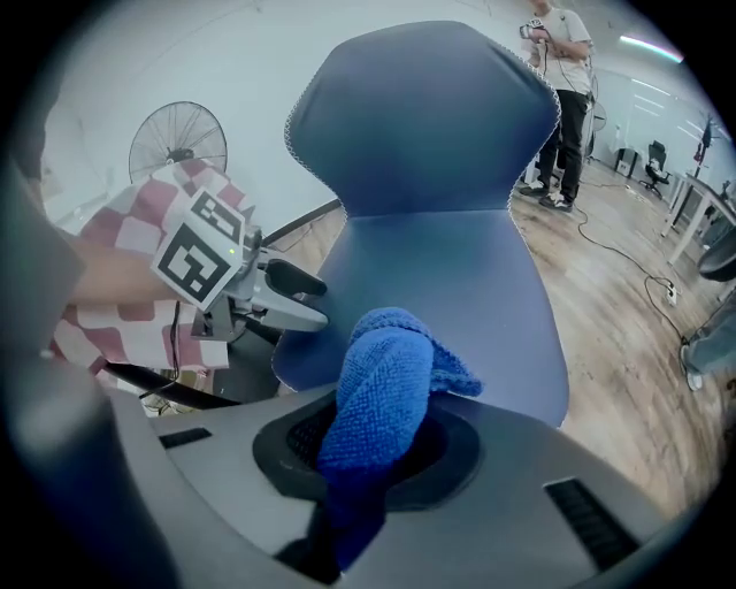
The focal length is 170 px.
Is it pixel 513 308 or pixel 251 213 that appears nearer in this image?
pixel 513 308

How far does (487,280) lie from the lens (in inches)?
9.26

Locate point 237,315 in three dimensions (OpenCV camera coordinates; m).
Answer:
(-0.150, 0.024, 0.166)

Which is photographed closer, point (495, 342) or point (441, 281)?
point (495, 342)

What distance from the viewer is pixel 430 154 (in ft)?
0.827

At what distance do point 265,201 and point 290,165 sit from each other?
40.5cm

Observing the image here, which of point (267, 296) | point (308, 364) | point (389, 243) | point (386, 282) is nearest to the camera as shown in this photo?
point (267, 296)

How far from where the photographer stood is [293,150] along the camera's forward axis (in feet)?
0.861

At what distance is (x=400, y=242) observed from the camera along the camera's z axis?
325 millimetres

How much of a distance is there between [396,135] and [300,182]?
5.000 ft

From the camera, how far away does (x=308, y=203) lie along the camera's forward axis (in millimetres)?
1541

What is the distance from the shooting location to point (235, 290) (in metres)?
0.142

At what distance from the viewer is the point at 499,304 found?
208 mm

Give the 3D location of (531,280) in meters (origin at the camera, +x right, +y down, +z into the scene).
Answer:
(0.250, -0.023, 0.211)

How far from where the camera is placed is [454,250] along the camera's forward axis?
0.283m

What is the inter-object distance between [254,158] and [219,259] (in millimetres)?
1655

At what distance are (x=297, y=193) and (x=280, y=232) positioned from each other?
0.435 meters

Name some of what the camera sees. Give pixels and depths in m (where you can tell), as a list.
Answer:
- person (564, 70)
- seat (449, 277): 0.256 m
- fan (178, 144)
- bunched cloth (380, 392)
